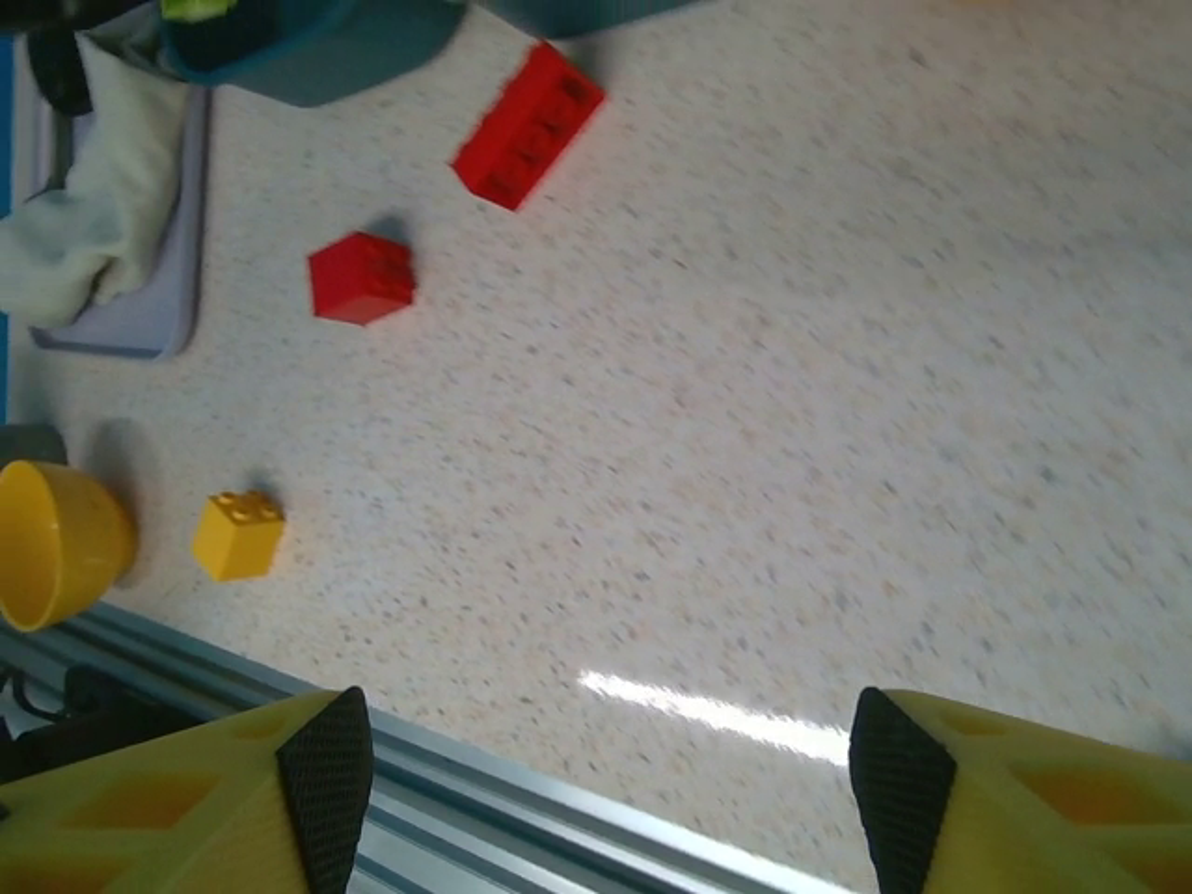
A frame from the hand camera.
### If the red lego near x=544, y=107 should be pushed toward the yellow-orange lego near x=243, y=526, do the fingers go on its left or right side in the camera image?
right

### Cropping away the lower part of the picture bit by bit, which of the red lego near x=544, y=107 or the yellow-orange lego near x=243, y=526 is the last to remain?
the red lego

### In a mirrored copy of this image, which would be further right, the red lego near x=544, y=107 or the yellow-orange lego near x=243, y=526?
the yellow-orange lego

